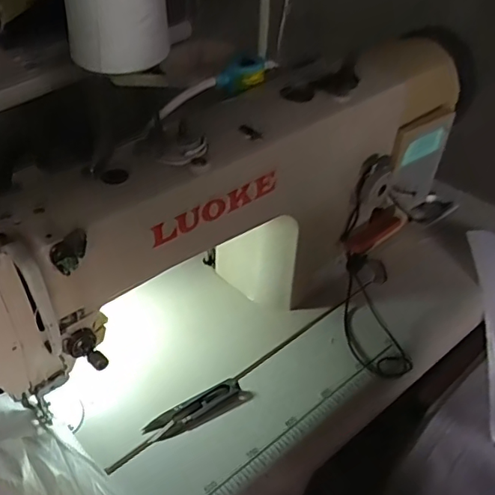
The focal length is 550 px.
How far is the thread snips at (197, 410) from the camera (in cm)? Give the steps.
Endpoints: (143, 434), (238, 383)
Actual size ≈ 10.3 cm
Size in the image = √((238 - 143)² + (434 - 383)²) = 108 px
Distance from the camera = focal length · actual size / size in the image = 550 · 10.3 / 108 = 52.5 cm
